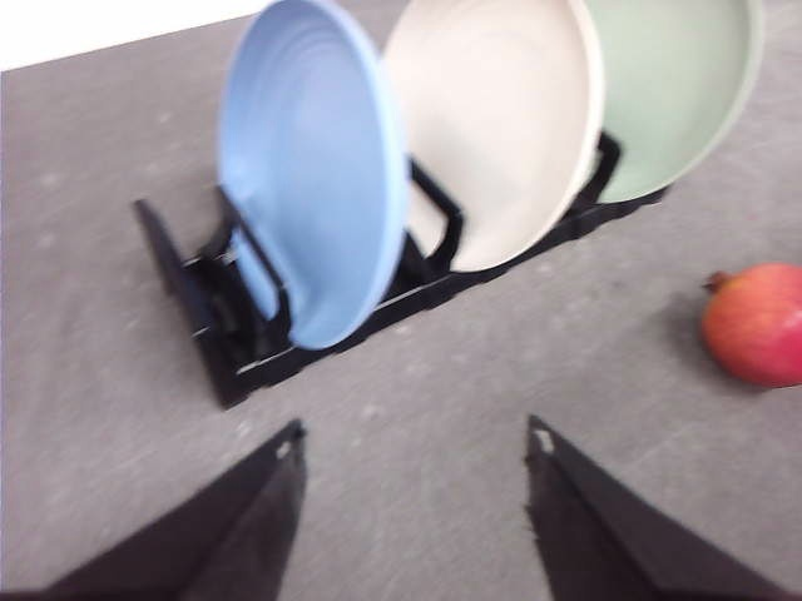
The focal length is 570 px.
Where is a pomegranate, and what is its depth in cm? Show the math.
Position in the image: (753, 316)
Edges: (751, 267), (751, 382)
Size in pixels = 382 - 267 = 115 px
Physical size ~ 7.4 cm
Distance from the camera = focal length * physical size / size in pixels = 570 * 7.4 / 115 = 36.7 cm
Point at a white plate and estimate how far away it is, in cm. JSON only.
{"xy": [496, 78], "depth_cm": 39.6}
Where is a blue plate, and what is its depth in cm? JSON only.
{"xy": [313, 153], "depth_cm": 36.9}
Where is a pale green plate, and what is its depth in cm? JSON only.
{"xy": [681, 56], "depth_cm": 43.4}
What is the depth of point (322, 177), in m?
0.36
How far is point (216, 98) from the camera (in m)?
0.57
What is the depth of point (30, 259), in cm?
43.0
